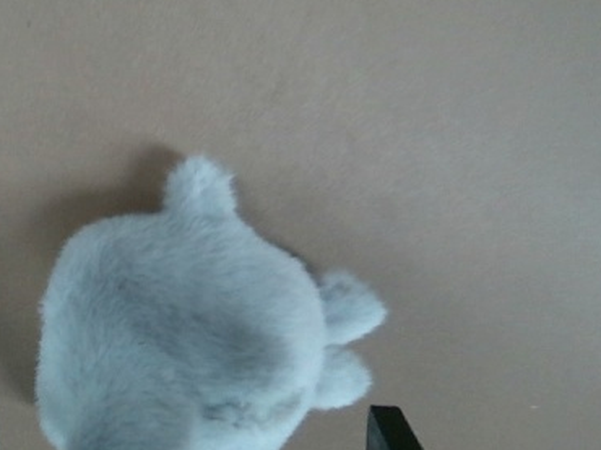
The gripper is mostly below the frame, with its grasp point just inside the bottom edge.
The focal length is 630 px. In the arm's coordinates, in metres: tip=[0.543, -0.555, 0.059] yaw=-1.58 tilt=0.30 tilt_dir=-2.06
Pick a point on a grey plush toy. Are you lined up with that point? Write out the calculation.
Grey plush toy: pixel (184, 351)
Where the gripper would land: (181, 441)
Offset right in the picture ~ 0.004 m
Offset up in the picture ~ 0.018 m
Picture right, in the arm's axes = (cos(yaw), sin(yaw)) = (cos(-1.58), sin(-1.58)) = (-0.009, -1.000)
Picture up, in the arm's axes = (-sin(yaw), cos(yaw)) = (1.000, -0.009)
Move = offset right * picture right + offset up * picture up = 0.004 * (-0.009, -1.000) + 0.018 * (1.000, -0.009) = (0.018, -0.004) m
New position = tip + move = (0.543, -0.555) + (0.018, -0.004) = (0.561, -0.559) m
Length of the move = sqrt(0.018**2 + (-0.004)**2) = 0.018 m
Lined up (within 0.02 m)? 0.018 < 0.02, so yes
